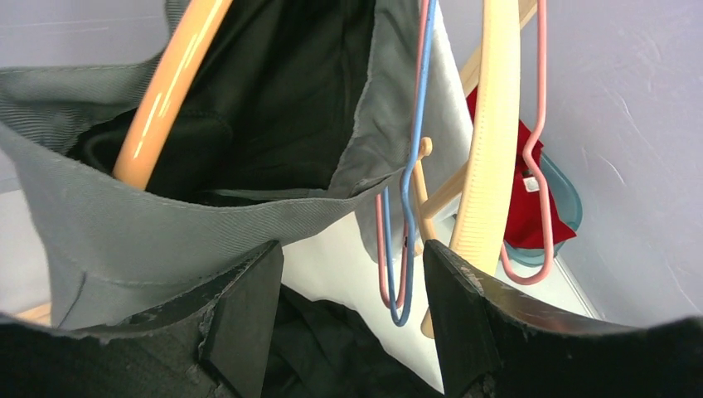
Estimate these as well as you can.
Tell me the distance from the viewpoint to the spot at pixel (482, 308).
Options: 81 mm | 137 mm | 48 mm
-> 81 mm
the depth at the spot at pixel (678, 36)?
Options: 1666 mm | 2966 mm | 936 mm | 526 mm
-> 526 mm
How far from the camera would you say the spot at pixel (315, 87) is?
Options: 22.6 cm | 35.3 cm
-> 22.6 cm
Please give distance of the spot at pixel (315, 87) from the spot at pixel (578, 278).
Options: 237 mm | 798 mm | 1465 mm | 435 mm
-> 798 mm
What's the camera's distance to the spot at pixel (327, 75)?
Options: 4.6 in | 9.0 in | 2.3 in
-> 9.0 in
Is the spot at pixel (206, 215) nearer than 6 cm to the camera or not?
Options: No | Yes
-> No
